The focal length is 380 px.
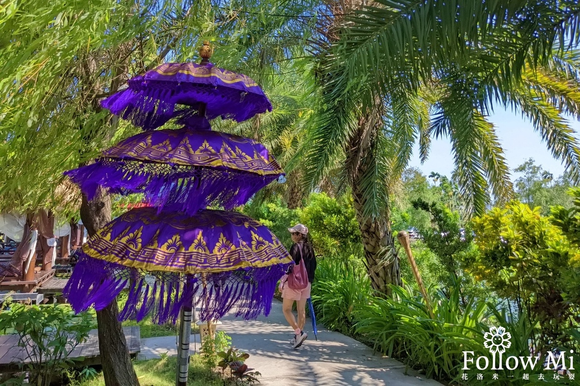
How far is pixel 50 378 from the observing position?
12.8 feet

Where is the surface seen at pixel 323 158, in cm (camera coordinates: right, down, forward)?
(42, -43, 475)

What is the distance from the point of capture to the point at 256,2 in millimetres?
4023

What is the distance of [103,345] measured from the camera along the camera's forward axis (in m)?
3.76

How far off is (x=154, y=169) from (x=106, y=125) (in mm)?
1490

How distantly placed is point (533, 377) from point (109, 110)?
4.07 meters

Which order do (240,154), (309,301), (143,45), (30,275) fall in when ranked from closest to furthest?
(240,154) → (143,45) → (309,301) → (30,275)

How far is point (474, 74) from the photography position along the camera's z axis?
3.91 meters

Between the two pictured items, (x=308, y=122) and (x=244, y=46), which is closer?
(x=244, y=46)

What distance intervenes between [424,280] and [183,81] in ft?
24.4

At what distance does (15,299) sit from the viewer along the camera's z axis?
6965mm

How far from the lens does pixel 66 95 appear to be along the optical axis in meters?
3.37

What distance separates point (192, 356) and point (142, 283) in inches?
137

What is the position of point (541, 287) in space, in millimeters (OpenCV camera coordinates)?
(2678, 1010, 4074)

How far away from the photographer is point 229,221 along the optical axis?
7.13 feet

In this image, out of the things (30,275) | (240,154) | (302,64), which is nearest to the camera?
(240,154)

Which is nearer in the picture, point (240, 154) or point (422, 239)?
point (240, 154)

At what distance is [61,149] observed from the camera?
2.97m

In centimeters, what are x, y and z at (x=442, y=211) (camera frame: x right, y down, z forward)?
(245, 30, 612)

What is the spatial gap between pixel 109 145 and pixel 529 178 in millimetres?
33931

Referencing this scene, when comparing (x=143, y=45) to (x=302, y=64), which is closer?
(x=143, y=45)

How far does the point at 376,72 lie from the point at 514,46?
1636 millimetres

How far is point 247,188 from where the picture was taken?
2.41 metres
